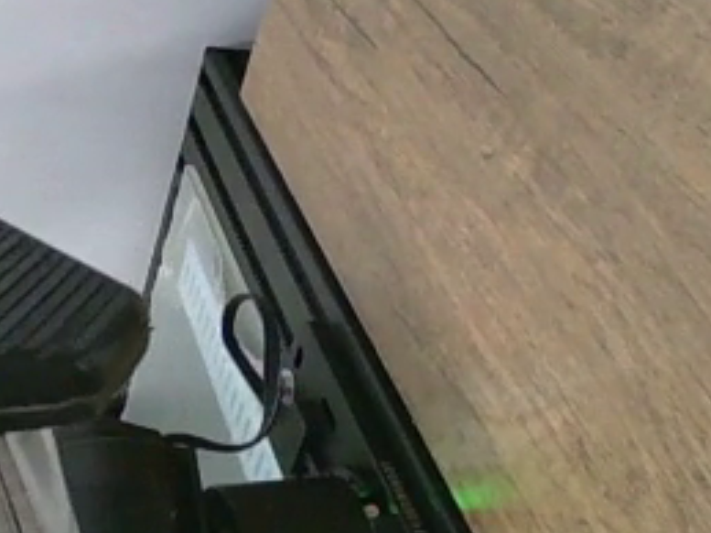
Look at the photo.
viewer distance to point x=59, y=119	591 mm.
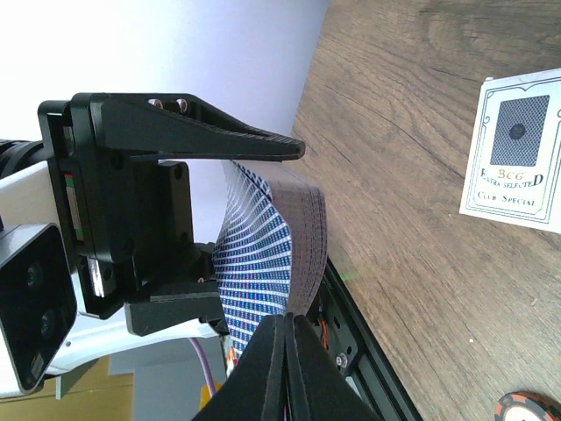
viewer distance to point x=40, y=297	109 mm.
